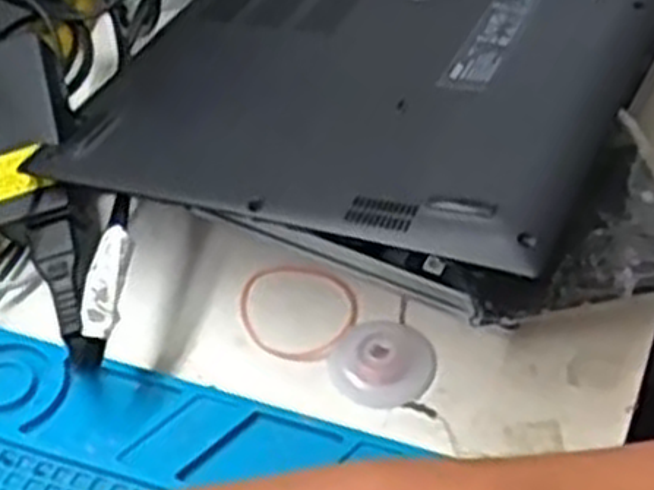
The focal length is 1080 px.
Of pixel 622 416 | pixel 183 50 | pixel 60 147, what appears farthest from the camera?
pixel 183 50

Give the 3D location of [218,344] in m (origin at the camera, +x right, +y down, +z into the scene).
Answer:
(-0.047, 0.044, 0.481)

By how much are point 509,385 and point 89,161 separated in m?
0.203

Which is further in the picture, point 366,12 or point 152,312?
point 366,12

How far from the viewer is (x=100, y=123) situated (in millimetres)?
497

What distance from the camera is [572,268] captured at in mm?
454

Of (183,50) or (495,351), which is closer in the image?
(495,351)

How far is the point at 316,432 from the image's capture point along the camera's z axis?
1.445ft

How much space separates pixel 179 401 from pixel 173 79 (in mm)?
159

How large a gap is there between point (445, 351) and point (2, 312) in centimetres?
19.9

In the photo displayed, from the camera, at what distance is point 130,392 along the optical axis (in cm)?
45.8

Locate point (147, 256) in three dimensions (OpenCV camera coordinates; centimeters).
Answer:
(-8.3, 0.6, 51.2)

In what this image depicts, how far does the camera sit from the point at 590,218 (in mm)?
469

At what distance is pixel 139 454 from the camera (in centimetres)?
43.6

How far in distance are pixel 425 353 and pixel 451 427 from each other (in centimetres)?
3.8

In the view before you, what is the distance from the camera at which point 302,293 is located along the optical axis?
0.495 meters

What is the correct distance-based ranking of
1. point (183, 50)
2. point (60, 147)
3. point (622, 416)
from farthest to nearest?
point (183, 50), point (60, 147), point (622, 416)

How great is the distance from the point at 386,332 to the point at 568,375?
0.265 feet

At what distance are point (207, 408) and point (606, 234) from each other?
18.4 centimetres

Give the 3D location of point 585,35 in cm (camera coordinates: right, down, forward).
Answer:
(12.5, -10.1, 52.5)

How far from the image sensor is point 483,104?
0.464m

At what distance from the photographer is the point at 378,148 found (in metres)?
0.466

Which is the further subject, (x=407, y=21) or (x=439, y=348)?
(x=407, y=21)
